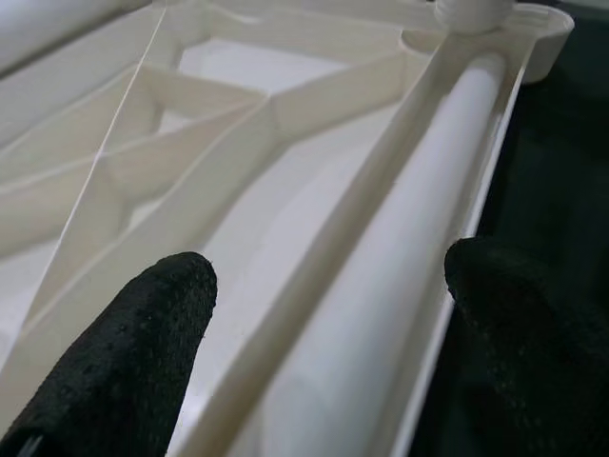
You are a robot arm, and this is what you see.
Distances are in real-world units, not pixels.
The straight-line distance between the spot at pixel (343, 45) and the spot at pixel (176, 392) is 282 mm.
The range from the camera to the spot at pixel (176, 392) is 74 mm.
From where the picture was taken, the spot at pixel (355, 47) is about 288 mm away.
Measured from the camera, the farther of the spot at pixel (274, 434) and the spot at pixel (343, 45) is the spot at pixel (343, 45).
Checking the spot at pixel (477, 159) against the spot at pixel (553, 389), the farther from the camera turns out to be the spot at pixel (477, 159).
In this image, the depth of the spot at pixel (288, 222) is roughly 190 mm.
